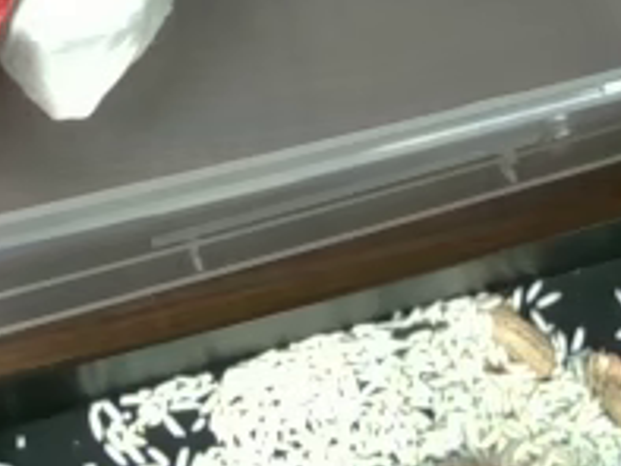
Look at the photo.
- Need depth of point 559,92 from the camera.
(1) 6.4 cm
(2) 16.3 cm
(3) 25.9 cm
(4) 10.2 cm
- 2
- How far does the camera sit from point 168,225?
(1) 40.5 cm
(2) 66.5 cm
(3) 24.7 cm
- 3
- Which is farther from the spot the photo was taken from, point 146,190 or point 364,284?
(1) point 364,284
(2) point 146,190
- 1
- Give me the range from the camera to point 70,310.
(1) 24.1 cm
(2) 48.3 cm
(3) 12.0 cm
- 1
